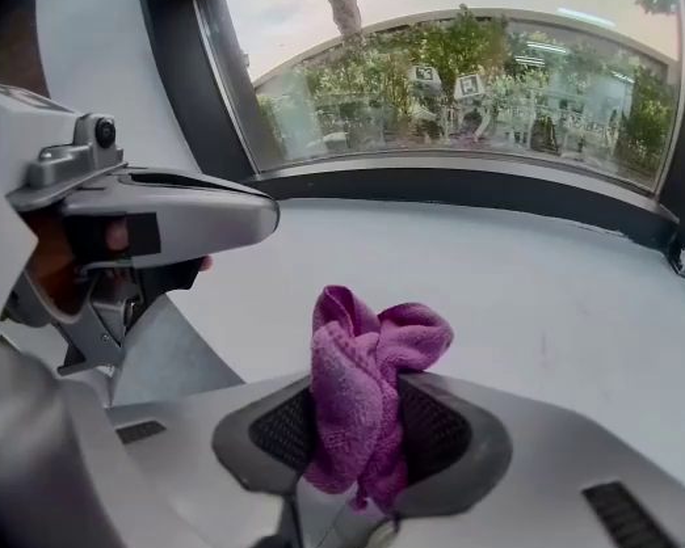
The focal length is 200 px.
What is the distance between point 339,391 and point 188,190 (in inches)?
4.11

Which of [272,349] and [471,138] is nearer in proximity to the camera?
[272,349]

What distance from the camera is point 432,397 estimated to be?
0.06 metres

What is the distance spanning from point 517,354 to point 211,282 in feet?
1.23

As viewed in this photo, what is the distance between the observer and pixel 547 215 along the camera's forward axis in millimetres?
166

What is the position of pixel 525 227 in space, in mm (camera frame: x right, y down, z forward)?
(212, -54, 172)

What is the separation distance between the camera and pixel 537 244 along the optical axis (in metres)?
0.15

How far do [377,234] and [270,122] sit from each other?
0.45 meters

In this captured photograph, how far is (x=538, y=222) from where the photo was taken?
0.17 metres

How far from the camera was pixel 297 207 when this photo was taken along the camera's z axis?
368 mm

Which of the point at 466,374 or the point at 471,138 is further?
the point at 471,138

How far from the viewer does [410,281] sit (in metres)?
0.18

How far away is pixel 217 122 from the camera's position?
375 millimetres

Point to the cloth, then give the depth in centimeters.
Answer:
[373,349], 8.9 centimeters

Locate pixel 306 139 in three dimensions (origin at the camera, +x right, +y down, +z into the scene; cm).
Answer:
(-9.1, -31.2, 40.9)

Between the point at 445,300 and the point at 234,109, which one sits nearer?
the point at 445,300

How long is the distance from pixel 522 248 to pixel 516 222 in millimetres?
48

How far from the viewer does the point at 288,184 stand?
1.243 feet
